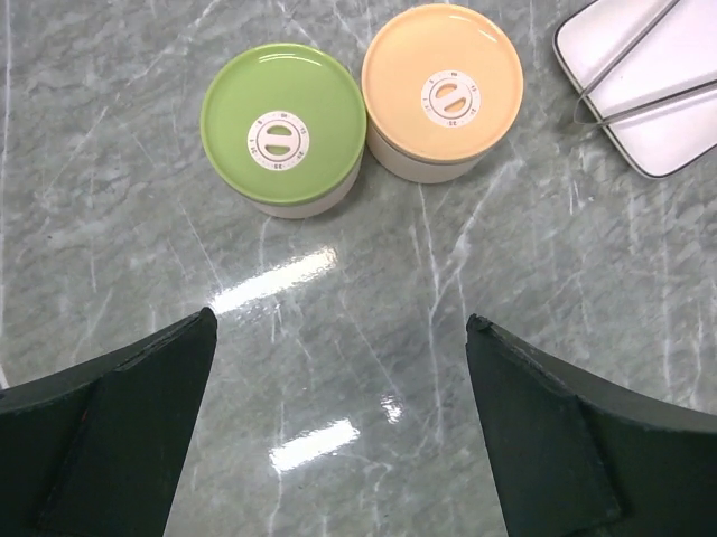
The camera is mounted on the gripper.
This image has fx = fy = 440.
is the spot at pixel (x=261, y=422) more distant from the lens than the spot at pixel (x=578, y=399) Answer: yes
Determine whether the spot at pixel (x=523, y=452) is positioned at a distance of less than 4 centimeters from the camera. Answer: no
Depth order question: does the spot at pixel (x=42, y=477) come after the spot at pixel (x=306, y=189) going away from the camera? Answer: no
